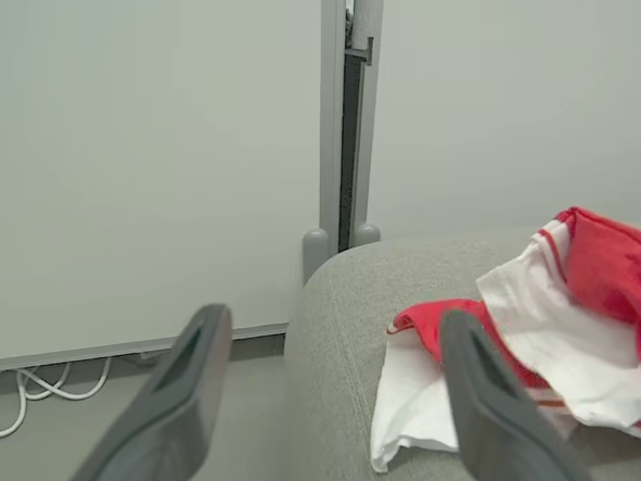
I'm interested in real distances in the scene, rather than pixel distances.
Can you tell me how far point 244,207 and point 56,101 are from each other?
10.09 inches

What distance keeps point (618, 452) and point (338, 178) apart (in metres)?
0.56

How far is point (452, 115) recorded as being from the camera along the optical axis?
29.70 inches

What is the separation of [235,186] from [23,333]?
14.65 inches

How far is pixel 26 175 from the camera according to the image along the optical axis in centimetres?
66.6

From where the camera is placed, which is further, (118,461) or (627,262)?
(627,262)

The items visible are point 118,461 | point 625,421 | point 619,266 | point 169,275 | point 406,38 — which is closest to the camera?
point 118,461

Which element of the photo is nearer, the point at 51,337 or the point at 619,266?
the point at 619,266

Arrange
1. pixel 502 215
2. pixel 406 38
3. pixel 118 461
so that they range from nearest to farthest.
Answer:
pixel 118 461 < pixel 406 38 < pixel 502 215

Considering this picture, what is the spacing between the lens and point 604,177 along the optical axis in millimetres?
846

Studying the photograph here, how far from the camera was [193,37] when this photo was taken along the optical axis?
2.115 ft

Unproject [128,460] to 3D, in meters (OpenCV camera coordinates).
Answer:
(-0.026, 0.030, 0.069)

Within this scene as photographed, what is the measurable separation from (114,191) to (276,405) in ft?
1.24

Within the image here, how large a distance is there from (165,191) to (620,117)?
67.8 centimetres

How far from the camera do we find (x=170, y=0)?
2.047 feet

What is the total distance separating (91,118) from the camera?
0.66 metres

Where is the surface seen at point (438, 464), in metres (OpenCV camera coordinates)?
(0.062, 0.118, 0.267)

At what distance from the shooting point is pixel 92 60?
0.63m

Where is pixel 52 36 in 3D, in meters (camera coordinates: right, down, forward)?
(-0.296, -0.224, 0.612)

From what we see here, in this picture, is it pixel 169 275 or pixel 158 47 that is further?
pixel 169 275

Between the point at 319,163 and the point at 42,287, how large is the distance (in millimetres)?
415

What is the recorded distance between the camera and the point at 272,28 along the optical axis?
66.0 centimetres

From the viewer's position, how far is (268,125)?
2.323 feet
